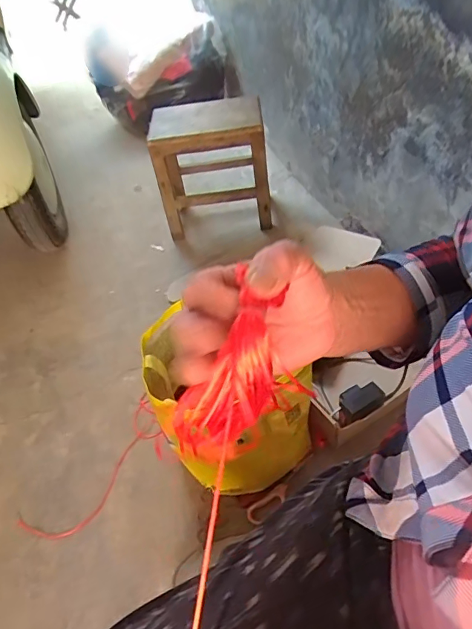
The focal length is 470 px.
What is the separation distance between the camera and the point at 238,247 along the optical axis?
1.213 meters

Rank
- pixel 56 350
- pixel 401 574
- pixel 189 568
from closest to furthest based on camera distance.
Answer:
pixel 401 574, pixel 189 568, pixel 56 350

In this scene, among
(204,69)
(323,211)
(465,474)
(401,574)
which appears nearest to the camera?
(465,474)

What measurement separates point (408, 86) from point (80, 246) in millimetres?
889

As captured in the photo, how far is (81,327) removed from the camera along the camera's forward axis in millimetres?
1098

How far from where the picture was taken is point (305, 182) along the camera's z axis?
4.332 feet

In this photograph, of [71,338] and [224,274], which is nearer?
[224,274]

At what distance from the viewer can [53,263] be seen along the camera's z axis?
49.33 inches

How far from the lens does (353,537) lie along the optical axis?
33.4 cm

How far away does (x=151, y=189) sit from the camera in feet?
4.635

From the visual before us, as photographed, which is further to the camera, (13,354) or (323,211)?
(323,211)

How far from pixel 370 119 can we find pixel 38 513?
95.8 cm

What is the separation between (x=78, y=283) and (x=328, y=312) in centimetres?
97.6

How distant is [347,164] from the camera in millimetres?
1087

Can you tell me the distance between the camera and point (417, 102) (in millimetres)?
798

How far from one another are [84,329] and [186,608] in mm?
833

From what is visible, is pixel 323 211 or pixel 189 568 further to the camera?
pixel 323 211

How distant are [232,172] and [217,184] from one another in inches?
2.22

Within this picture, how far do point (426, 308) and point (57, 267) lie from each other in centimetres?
105.3

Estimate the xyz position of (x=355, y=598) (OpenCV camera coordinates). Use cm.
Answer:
(7.9, 18.9, 31.1)

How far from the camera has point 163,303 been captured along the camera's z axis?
1.151 metres

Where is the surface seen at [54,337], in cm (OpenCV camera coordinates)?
(-41.7, 5.2, 107.3)

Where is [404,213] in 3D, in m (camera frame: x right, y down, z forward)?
(0.340, -0.205, 0.945)
